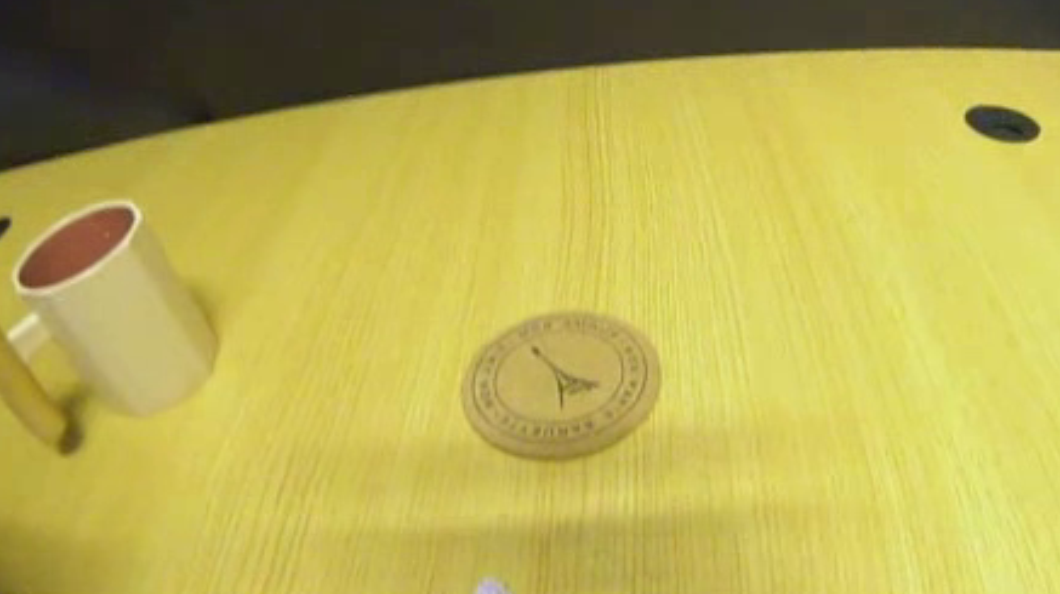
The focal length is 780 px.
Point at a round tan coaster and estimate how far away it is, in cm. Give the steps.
Pixel: (566, 377)
Opposite edges: (464, 385), (658, 385)
Apparent size = 658 - 464 = 194 px
Actual size ~ 8.8 cm
Depth = focal length * actual size / apparent size = 780 * 8.8 / 194 = 35.4 cm
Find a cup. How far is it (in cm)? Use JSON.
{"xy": [112, 304], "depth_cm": 33.4}
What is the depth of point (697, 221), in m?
0.423
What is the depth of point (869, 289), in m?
0.359
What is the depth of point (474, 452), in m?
0.332
